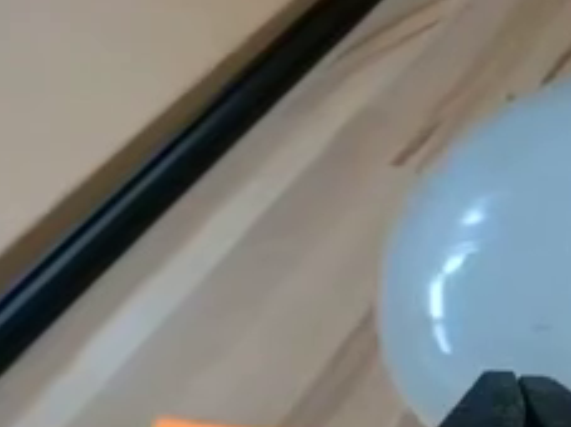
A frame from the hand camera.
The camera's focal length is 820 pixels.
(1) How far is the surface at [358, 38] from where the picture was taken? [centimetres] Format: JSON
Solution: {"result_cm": 50.1}
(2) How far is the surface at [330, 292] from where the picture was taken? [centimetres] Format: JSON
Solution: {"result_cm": 35.8}
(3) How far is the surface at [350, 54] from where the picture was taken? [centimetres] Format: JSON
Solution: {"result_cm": 49.2}
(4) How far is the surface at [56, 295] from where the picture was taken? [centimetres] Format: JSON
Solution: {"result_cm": 39.9}
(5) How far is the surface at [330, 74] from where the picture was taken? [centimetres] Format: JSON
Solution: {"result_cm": 48.3}
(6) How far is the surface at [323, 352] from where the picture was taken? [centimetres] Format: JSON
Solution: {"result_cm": 33.5}
